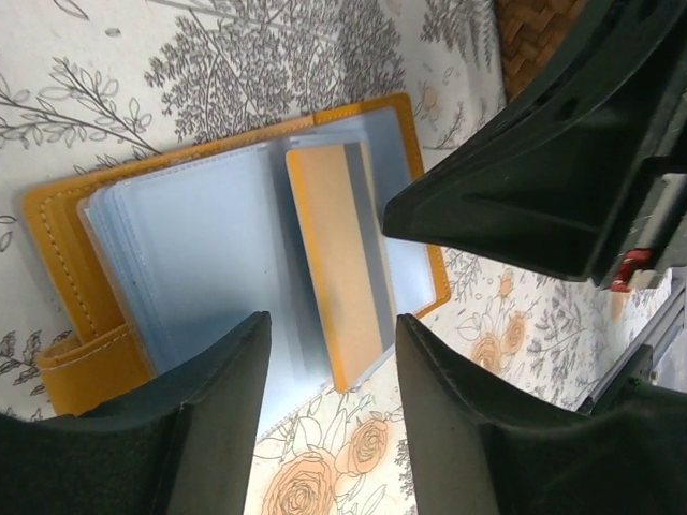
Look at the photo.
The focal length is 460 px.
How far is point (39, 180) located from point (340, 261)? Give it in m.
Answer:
0.096
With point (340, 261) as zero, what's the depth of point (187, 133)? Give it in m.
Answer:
-0.025
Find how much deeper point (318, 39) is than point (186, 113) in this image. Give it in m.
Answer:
0.034
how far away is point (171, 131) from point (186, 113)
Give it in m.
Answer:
0.008
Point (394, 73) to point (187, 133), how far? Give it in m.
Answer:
0.107
